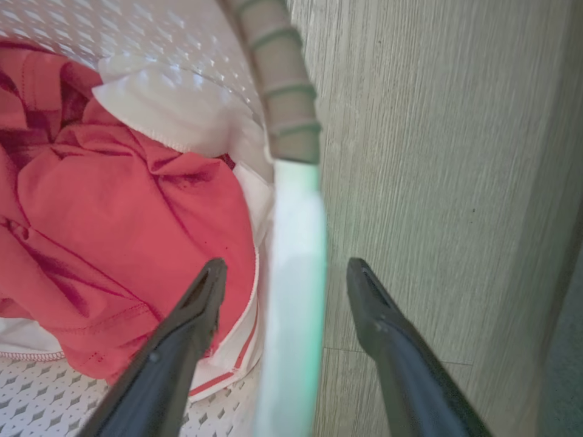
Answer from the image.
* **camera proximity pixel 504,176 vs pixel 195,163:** Pixel 195,163
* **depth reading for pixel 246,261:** 17.2 centimeters
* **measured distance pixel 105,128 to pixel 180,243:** 8.1 centimeters
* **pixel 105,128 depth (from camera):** 17.1 centimeters
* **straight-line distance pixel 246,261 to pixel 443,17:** 20.1 centimeters
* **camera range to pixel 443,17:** 19.6 centimeters
